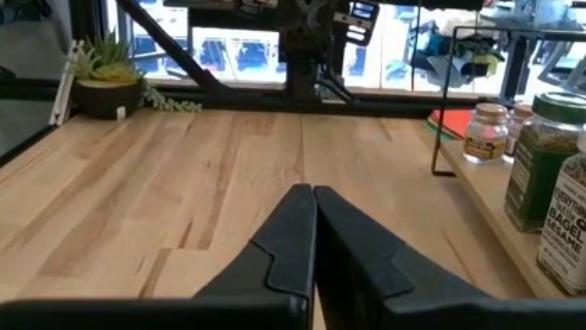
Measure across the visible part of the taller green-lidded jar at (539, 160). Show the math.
Physical span ~ 11.0 cm
Endpoints: (509, 218), (574, 96)
Apparent span = sqrt((574 - 509)**2 + (218 - 96)**2) = 138 px
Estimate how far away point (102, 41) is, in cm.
71.5
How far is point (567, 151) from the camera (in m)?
0.33
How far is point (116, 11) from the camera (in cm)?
74.3
